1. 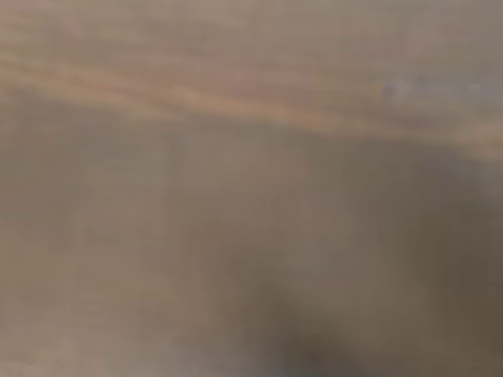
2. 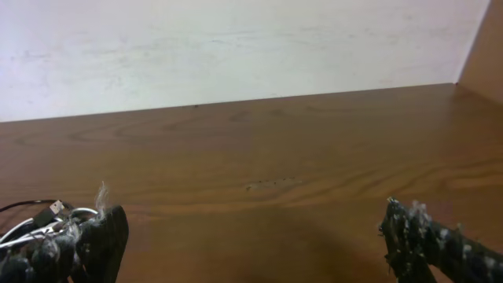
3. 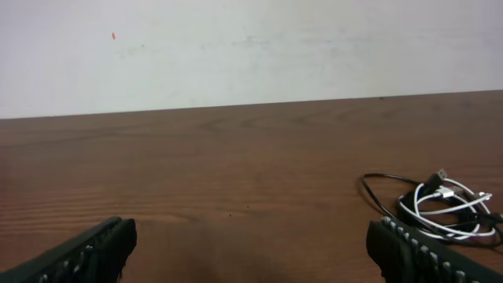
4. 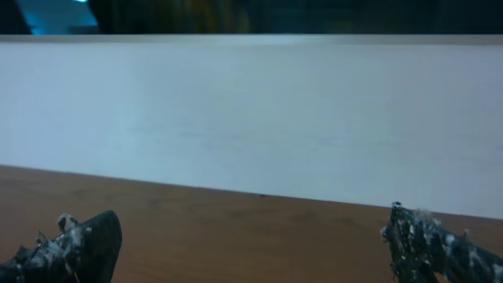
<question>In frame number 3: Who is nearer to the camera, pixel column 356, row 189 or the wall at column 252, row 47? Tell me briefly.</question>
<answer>Pixel column 356, row 189 is the nearer one.</answer>
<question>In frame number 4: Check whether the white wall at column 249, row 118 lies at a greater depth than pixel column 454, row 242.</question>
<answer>Yep</answer>
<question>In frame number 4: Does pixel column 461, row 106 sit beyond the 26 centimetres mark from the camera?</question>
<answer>Yep</answer>
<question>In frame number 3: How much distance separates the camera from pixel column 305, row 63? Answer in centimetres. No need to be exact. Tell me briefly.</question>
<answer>The depth is 57 centimetres.</answer>
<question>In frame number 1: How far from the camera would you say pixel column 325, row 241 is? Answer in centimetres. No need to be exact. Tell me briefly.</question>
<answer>Roughly 36 centimetres.</answer>
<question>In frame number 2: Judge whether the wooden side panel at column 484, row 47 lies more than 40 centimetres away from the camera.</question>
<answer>Yep</answer>
